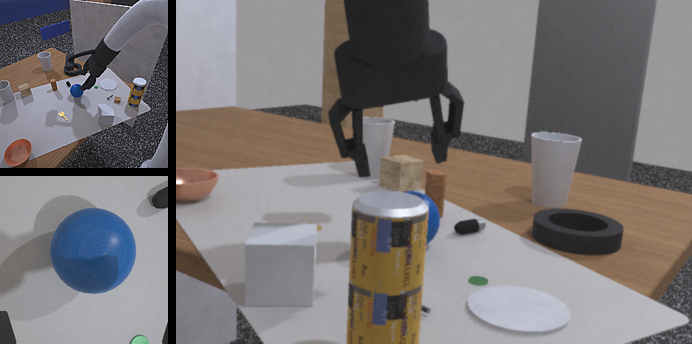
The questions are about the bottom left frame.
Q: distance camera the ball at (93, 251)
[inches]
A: I'd estimate 5.6 inches.
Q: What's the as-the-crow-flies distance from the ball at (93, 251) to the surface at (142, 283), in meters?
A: Best guess: 0.101 meters.
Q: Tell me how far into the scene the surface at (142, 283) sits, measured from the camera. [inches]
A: Around 8.8 inches.
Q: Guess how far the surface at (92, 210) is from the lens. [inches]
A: 6.3 inches from the camera.
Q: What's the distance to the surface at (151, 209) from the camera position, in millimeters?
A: It's about 219 millimeters away.
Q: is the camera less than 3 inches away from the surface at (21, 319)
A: no
